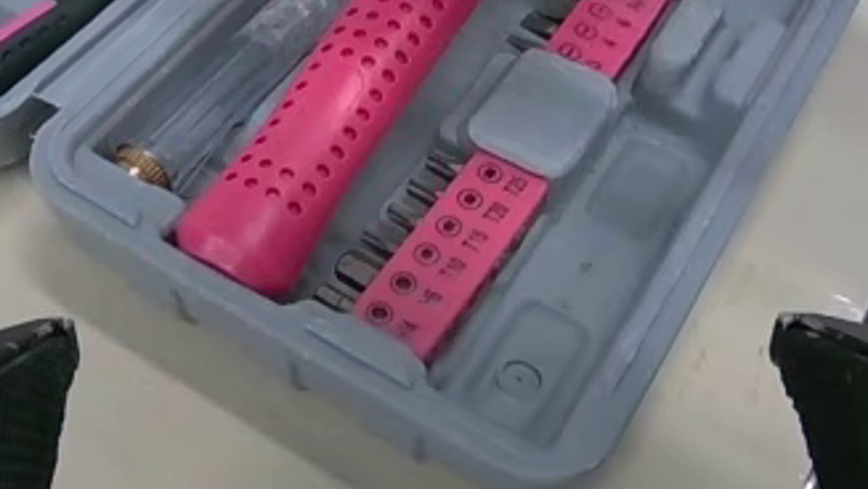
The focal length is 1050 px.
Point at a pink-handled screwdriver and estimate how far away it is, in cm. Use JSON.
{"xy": [258, 224], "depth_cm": 19.2}
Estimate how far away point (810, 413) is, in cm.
9.8
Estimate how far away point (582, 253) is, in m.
0.21
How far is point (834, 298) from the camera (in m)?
0.20
